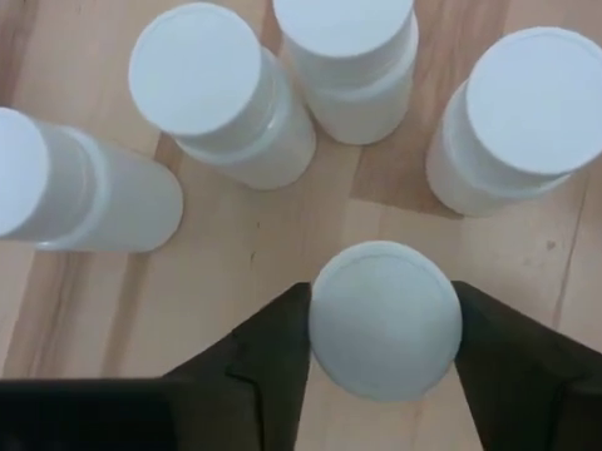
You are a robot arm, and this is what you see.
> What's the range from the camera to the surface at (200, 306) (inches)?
about 6.9 in
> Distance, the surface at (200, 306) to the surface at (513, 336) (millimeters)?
about 134 mm
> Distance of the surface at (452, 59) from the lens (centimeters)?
about 16.3 cm
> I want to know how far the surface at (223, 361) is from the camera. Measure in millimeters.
about 65 mm
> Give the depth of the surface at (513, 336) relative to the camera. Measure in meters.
about 0.069 m
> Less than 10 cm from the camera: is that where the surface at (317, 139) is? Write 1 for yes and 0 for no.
0
